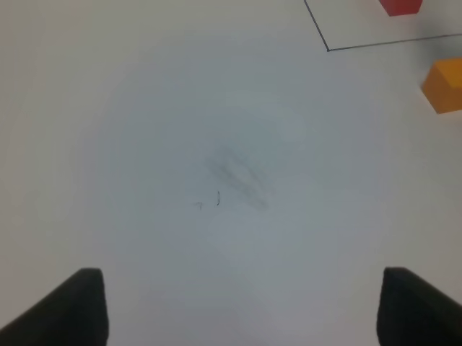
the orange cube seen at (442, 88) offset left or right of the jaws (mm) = right: 209
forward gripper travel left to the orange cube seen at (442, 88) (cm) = 34.5
